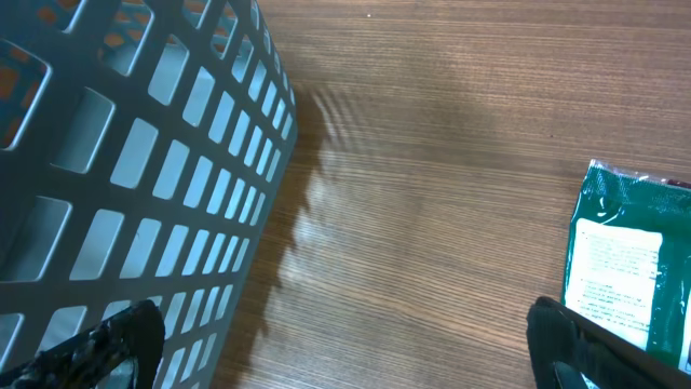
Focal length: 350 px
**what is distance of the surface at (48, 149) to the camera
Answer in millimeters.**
119 millimeters

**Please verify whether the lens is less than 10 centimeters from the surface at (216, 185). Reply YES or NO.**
NO

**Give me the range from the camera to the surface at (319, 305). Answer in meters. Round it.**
0.30 meters

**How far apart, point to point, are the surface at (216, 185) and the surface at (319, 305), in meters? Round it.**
0.13 meters

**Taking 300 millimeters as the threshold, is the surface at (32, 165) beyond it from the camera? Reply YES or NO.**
NO

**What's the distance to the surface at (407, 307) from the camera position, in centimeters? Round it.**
28 centimeters

